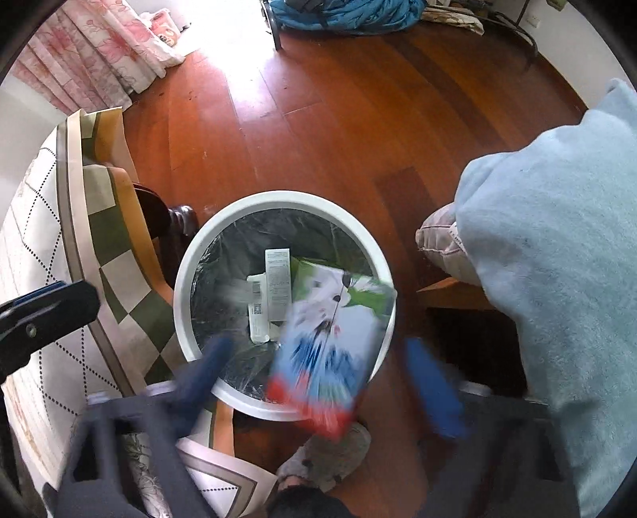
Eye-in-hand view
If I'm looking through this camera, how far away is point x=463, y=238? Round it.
12 cm.
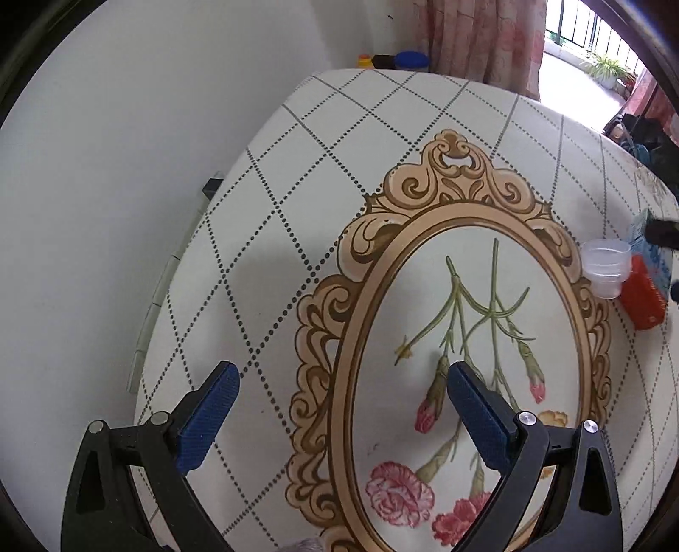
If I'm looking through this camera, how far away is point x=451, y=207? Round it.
13 cm.
